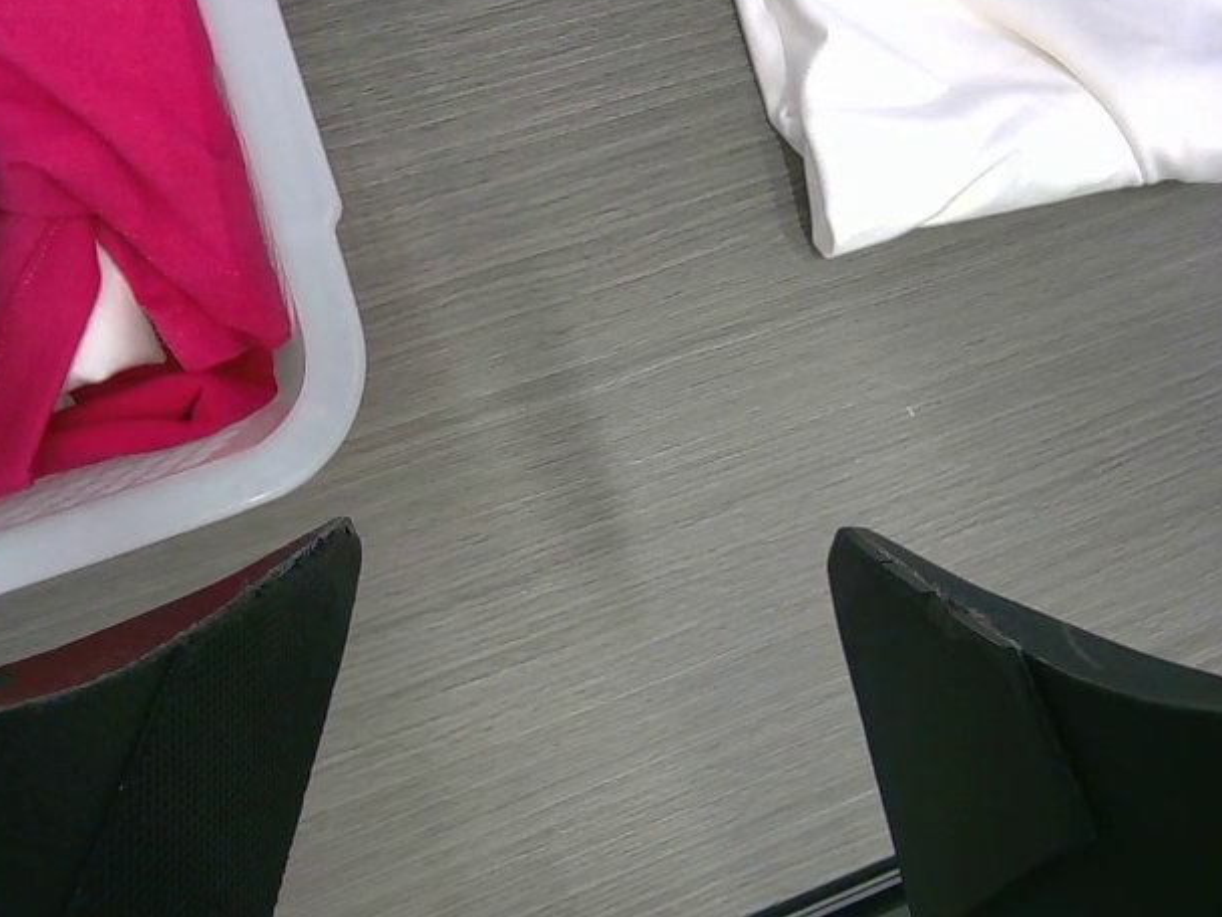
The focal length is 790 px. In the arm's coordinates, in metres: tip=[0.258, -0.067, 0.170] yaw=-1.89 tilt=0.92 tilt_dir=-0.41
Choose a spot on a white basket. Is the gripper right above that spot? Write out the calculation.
White basket: pixel (91, 515)
Going straight down, the gripper lands at: (555, 503)
Gap right in the picture ~ -0.115 m
Gap up in the picture ~ 0.002 m
Picture right, in the arm's axes = (cos(yaw), sin(yaw)) = (cos(-1.89), sin(-1.89)) = (-0.314, -0.949)
Picture up, in the arm's axes = (-sin(yaw), cos(yaw)) = (0.949, -0.314)
Move = gap right * picture right + gap up * picture up = -0.115 * (-0.314, -0.949) + 0.002 * (0.949, -0.314) = (0.038, 0.109) m
New position = tip + move = (0.258, -0.067) + (0.038, 0.109) = (0.296, 0.042) m
Distance to move = sqrt(0.038**2 + 0.109**2) = 0.115 m
Lined up (within 0.02 m)? 0.115 >= 0.02, so no
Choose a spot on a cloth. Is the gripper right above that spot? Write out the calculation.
Cloth: pixel (941, 85)
Going straight down, the gripper lands at: (555, 503)
Gap right in the picture ~ 0.148 m
Gap up in the picture ~ 0.163 m
Picture right, in the arm's axes = (cos(yaw), sin(yaw)) = (cos(-1.89), sin(-1.89)) = (-0.314, -0.949)
Picture up, in the arm's axes = (-sin(yaw), cos(yaw)) = (0.949, -0.314)
Move = gap right * picture right + gap up * picture up = 0.148 * (-0.314, -0.949) + 0.163 * (0.949, -0.314) = (0.108, -0.192) m
New position = tip + move = (0.258, -0.067) + (0.108, -0.192) = (0.366, -0.259) m
Distance to move = sqrt(0.108**2 + (-0.192)**2) = 0.220 m
Lined up (within 0.02 m)? 0.220 >= 0.02, so no
